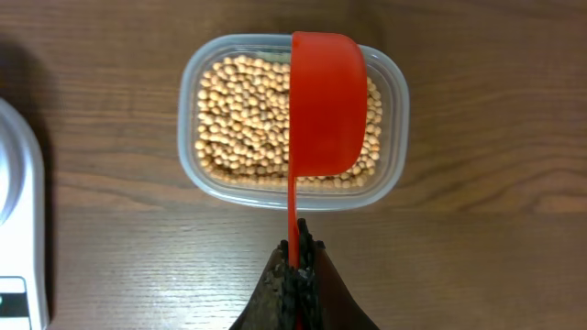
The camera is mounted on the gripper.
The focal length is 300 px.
- the point at (388,238) distance from lens (inches): 11.4
- Distance (the point at (168,222), the point at (388,238)) (inches): 8.3
- nearest to cam (the point at (168,222)|the point at (280,41)): point at (280,41)
- z offset the point at (465,16) from the point at (207,93) (inches): 2.9
